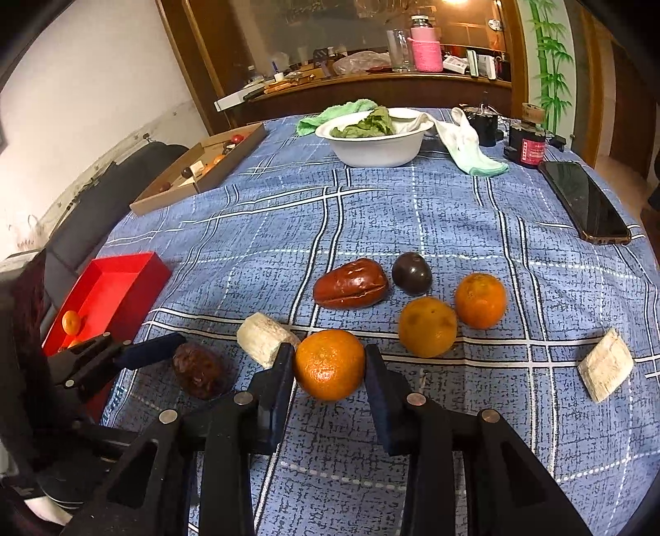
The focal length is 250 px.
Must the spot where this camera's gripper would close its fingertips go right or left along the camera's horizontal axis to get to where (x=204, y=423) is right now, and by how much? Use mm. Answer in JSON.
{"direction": "left", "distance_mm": 41}

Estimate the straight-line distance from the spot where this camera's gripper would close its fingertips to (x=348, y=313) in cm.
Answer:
4.2

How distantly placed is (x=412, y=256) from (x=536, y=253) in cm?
10.3

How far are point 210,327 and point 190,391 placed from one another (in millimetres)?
62

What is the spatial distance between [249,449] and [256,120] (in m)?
1.15

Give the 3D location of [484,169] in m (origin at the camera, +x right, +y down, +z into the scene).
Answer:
(0.177, -0.129, 0.222)

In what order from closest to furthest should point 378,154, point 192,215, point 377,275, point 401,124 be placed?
point 377,275 < point 378,154 < point 401,124 < point 192,215

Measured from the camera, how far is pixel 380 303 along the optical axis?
0.16 metres

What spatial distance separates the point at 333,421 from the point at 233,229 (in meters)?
0.23

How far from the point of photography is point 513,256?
15.5cm

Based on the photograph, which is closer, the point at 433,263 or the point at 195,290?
the point at 433,263

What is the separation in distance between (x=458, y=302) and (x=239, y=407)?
12.4 centimetres

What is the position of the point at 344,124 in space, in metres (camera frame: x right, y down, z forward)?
(0.027, -0.228, 0.310)

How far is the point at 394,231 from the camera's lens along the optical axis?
208mm

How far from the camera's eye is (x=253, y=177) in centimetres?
36.0

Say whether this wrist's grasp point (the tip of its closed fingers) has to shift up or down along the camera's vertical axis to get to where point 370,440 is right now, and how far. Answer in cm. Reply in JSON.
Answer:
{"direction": "down", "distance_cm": 4.3}

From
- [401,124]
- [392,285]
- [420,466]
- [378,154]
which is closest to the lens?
[420,466]

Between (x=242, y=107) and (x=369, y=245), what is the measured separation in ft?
3.50

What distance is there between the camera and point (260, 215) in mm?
270

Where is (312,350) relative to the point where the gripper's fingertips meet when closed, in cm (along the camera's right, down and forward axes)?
(-0.7, -0.8, -2.1)

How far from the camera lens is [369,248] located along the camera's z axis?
0.20m

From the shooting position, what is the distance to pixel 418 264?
0.15 metres

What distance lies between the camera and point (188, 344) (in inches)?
5.71

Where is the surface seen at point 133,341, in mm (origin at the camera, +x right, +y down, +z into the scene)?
(-193, 57, 196)

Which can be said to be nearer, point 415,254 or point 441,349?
point 441,349

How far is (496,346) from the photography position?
0.12 meters

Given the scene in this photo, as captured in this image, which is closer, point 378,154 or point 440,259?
point 440,259
